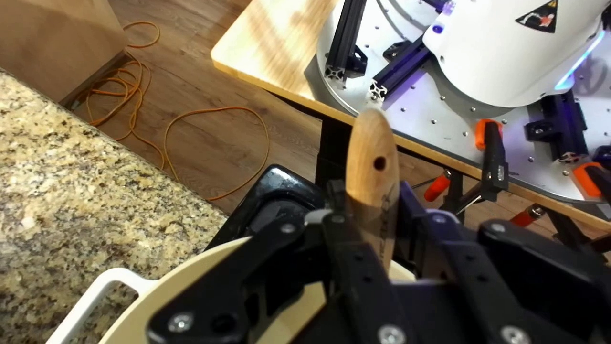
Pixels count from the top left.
[INFO] farther from lens, the surface at (x=9, y=270) or the surface at (x=220, y=82): The surface at (x=220, y=82).
[INFO] farther from lens, the surface at (x=261, y=288) or the surface at (x=31, y=110): The surface at (x=31, y=110).
[INFO] farther from lens, the surface at (x=348, y=295) or the surface at (x=234, y=99): The surface at (x=234, y=99).
[INFO] real distance the surface at (x=234, y=99) to the surface at (x=261, y=288): 148 centimetres.
[INFO] camera range to the surface at (x=494, y=28): 36 centimetres.
[INFO] spatial distance the surface at (x=31, y=110) to the surface at (x=220, y=82): 112 centimetres.
[INFO] d(the surface at (x=494, y=28), the surface at (x=9, y=270)): 57 centimetres.
